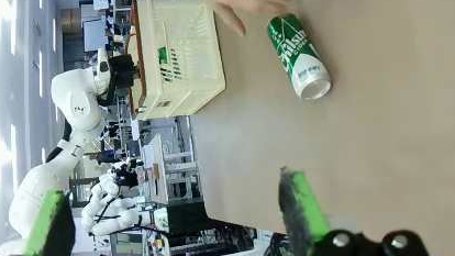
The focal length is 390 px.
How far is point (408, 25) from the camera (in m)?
0.36
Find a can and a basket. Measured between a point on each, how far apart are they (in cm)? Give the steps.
Can: pixel (303, 66), depth ≈ 52.1 cm
Basket: pixel (174, 46), depth ≈ 96.2 cm
Difference in the image plane ≈ 19.1 cm
Depth difference = 96.2 − 52.1 = 44.1 cm
Total distance = √(difference in the image plane² + depth difference²) = √(19.1² + 44.1²) = 48.1 cm
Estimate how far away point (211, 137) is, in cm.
112.7
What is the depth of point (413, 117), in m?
0.36
